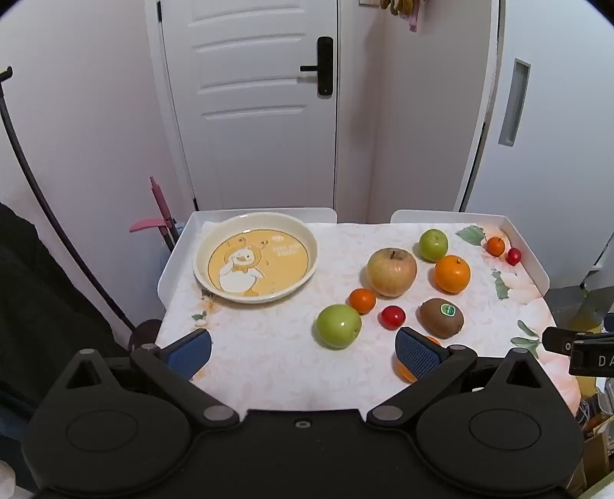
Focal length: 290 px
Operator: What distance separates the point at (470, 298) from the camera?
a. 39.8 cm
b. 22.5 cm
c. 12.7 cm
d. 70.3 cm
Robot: a
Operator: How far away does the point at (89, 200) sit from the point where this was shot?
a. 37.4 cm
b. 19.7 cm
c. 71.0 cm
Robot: c
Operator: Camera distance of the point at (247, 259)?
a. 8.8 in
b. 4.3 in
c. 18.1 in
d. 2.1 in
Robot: c
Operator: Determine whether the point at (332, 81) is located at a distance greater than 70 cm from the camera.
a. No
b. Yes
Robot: b
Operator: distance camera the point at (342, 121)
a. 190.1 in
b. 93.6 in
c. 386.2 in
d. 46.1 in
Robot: d
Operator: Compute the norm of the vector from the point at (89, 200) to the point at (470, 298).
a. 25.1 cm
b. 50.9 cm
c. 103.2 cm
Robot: c
